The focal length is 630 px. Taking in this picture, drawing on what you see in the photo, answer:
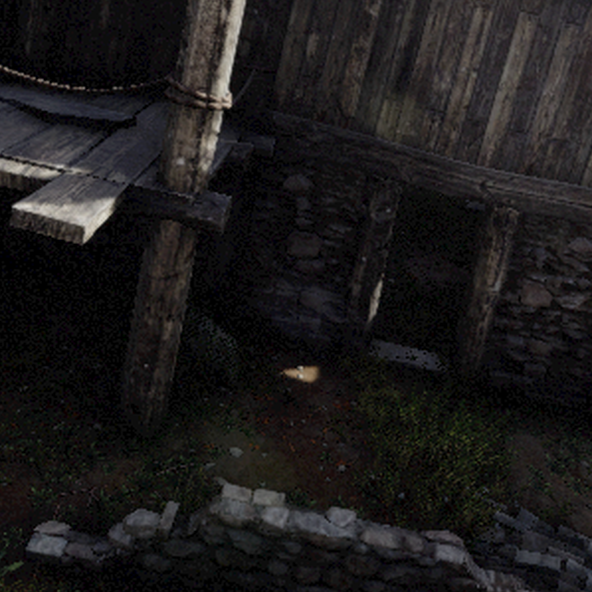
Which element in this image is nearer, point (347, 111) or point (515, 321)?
point (347, 111)

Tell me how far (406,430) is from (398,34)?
13.6 ft

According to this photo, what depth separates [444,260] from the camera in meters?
11.0

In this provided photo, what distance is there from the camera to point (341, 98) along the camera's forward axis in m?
6.75

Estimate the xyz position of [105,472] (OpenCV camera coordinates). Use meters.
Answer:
(-1.53, 1.40, 5.71)

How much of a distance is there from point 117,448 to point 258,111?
3.64 m

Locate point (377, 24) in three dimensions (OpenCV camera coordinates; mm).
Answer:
(870, -2908, 6360)

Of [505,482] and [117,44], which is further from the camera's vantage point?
[117,44]

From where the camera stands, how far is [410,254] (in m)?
10.9

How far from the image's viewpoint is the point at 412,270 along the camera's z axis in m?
10.5

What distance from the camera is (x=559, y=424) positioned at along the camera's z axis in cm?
769

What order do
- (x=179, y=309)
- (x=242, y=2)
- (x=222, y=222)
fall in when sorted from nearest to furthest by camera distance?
1. (x=242, y=2)
2. (x=222, y=222)
3. (x=179, y=309)

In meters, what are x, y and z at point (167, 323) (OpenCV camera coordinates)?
(-1.07, 0.19, 5.65)

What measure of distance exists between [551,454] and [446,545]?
311cm

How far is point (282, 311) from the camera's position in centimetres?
795

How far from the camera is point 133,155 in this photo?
5.52 m

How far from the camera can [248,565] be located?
482 cm

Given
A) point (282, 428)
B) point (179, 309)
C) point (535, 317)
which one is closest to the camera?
point (179, 309)

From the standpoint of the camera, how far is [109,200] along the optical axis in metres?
4.80

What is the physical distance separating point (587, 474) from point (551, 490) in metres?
0.65

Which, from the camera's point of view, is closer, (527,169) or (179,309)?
(179,309)

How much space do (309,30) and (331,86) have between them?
0.64 m

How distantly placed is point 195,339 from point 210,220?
2.25 metres
